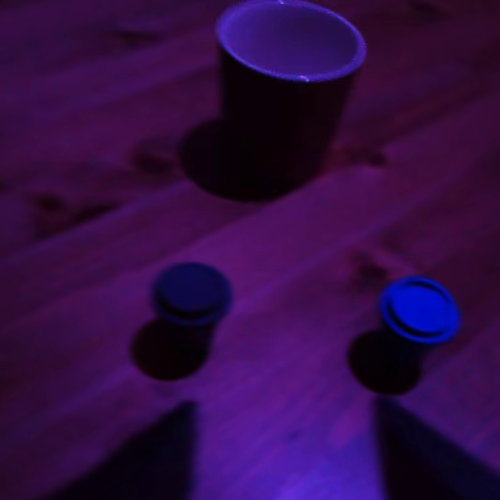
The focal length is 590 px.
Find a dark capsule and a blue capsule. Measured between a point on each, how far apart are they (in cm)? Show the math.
Dark capsule: at (192, 302), depth ~ 26.1 cm
Blue capsule: at (419, 319), depth ~ 27.1 cm
Gap in the image plane ~ 10.4 cm
Depth gap = 27.1 - 26.1 = 1.0 cm
Straight-line distance = sqrt(gap in the image plane**2 + depth gap**2) = sqrt(10.4**2 + 1.0**2) = 10.4 cm
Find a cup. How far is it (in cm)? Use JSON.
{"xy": [289, 93], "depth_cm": 31.0}
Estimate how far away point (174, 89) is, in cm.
42.5
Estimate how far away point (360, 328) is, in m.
0.31
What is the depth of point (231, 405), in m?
0.28
